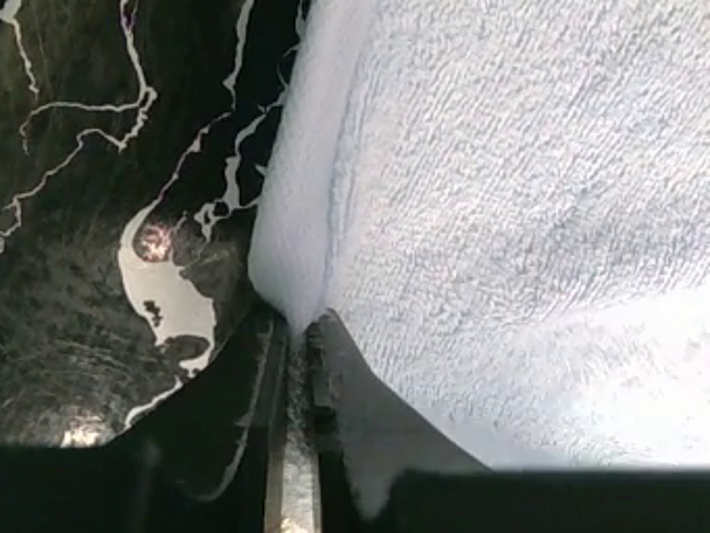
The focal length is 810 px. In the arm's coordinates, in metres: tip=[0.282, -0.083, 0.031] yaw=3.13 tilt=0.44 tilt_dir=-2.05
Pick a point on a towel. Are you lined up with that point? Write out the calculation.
Towel: pixel (623, 163)
Going straight down, the gripper lands at: (283, 287)
Offset right in the image ≈ 0.073 m
Offset up in the image ≈ 0.021 m
Image right, in the arm's axes = (cos(yaw), sin(yaw)) = (cos(3.13), sin(3.13)) = (-1.000, 0.012)
Image up, in the arm's axes = (-sin(yaw), cos(yaw)) = (-0.012, -1.000)
Move = offset right · image right + offset up · image up = 0.073 · (-1.000, 0.012) + 0.021 · (-0.012, -1.000) = (-0.073, -0.020) m
Goal = tip + move = (0.282, -0.083) + (-0.073, -0.020) = (0.209, -0.103) m
Distance to move = √((-0.073)² + (-0.020)²) = 0.076 m
Lined up (within 0.02 m)? 0.076 ≥ 0.02, so no
